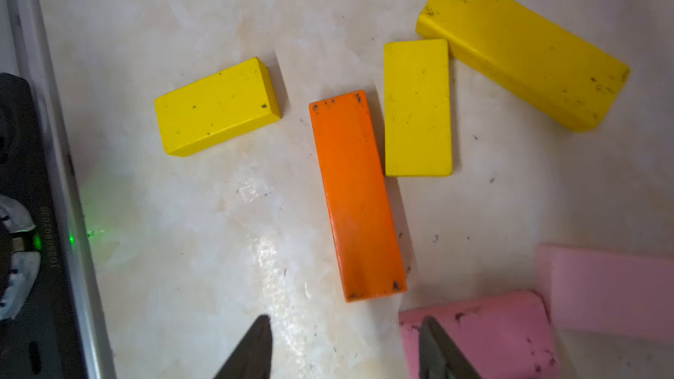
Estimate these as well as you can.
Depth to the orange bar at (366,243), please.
14.5 cm

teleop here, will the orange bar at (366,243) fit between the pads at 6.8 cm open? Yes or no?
yes

